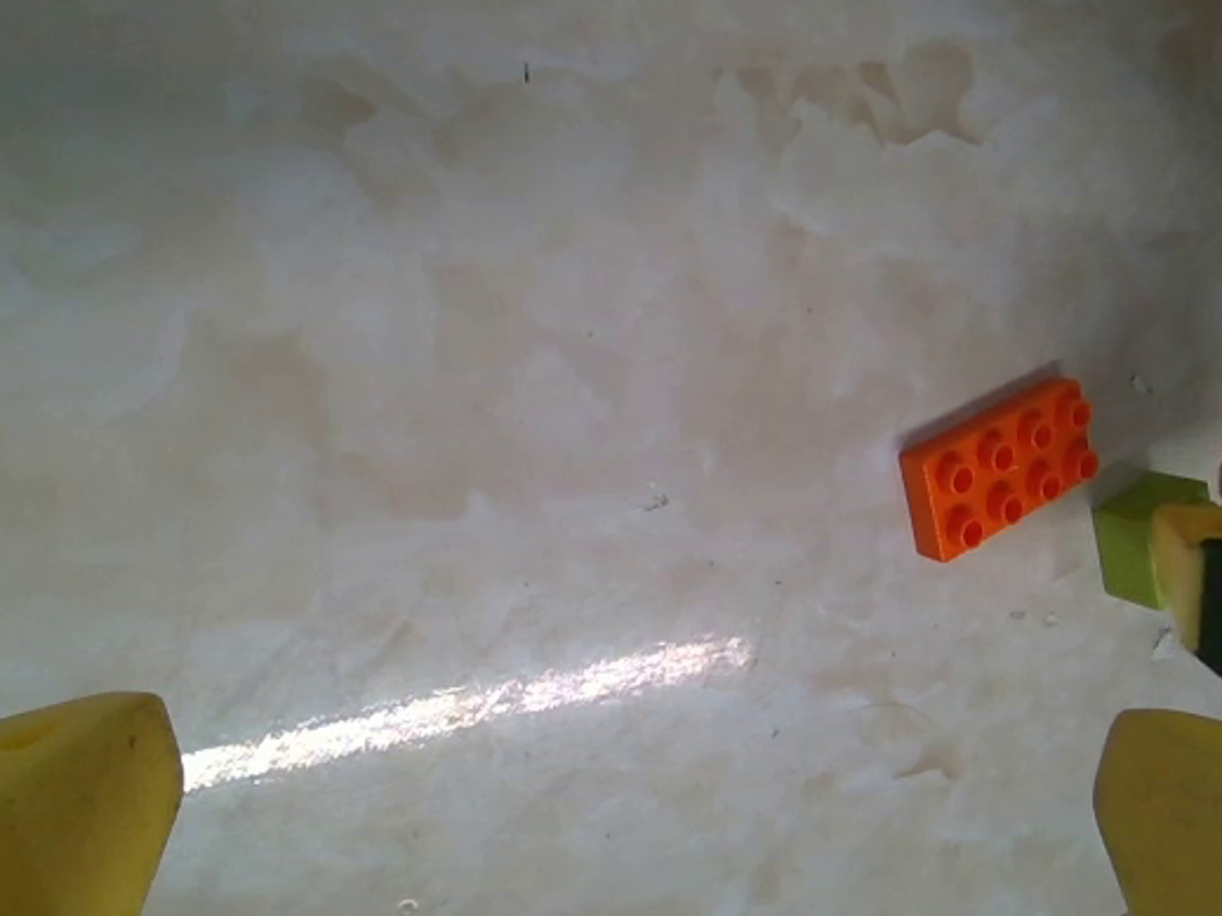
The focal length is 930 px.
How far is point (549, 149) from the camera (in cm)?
19.7
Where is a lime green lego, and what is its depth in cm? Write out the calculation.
Position in the image: (1121, 521)
Edge pixels: (1112, 595), (1165, 475)
Size in the image = √((1165 - 1112)² + (595 - 475)²) = 131 px
Actual size ≈ 4.4 cm
Depth = focal length × actual size / size in the image = 930 × 4.4 / 131 = 31.2 cm
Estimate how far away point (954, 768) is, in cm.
28.1
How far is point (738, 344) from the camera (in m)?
0.225
